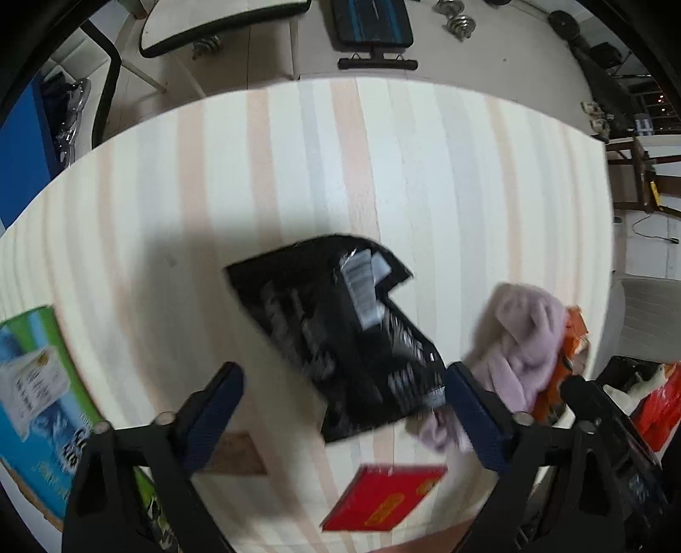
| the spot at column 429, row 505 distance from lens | 18.1 cm |
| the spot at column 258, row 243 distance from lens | 11.2 cm |
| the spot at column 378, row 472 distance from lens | 15.4 cm |
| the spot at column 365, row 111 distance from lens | 10.4 cm |
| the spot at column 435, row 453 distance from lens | 15.9 cm |
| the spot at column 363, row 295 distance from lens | 10.2 cm |
